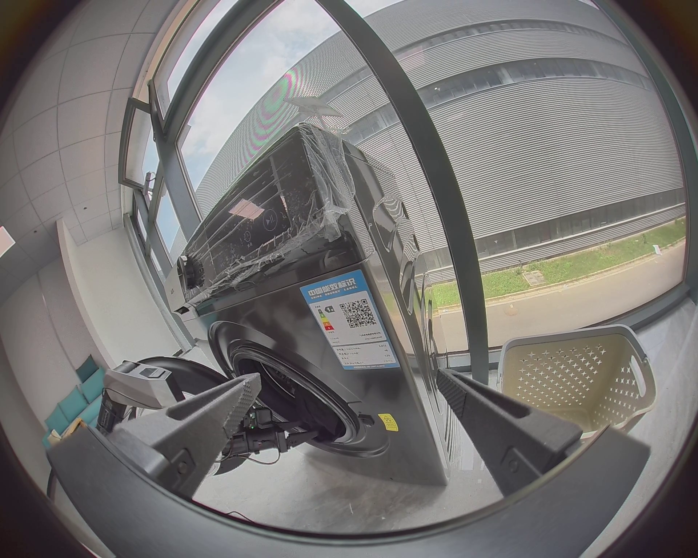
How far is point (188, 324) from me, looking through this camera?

The depth is 0.407 metres.

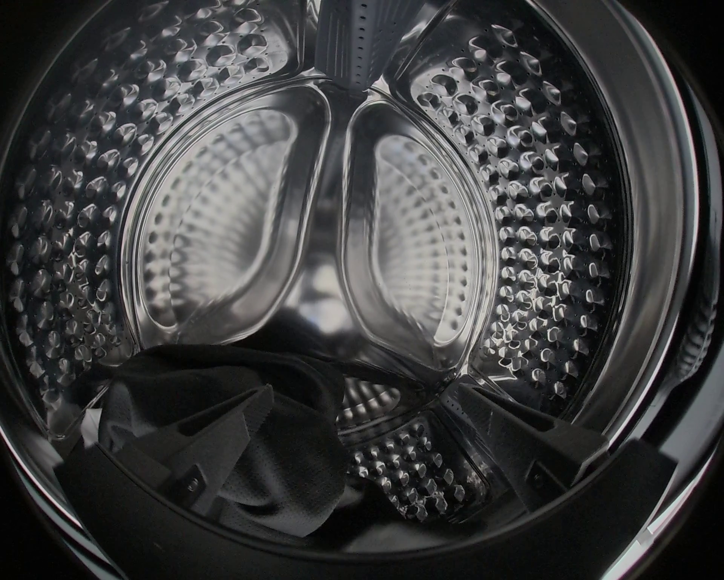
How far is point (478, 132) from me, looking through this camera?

The depth is 0.154 metres.

